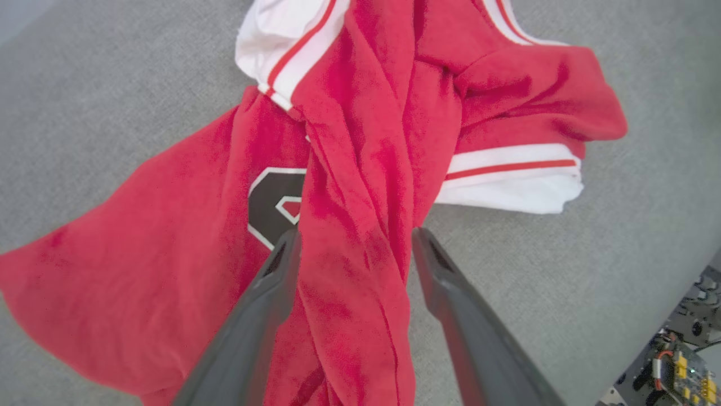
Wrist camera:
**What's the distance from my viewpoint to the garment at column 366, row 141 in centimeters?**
14.4 cm

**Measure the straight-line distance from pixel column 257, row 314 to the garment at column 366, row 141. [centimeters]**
9.9 cm

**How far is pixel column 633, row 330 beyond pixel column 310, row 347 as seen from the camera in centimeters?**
6.3 cm

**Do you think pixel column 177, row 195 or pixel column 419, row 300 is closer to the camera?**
pixel column 177, row 195

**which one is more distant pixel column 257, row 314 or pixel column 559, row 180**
pixel column 559, row 180

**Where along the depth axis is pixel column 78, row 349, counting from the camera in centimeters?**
14.5 cm

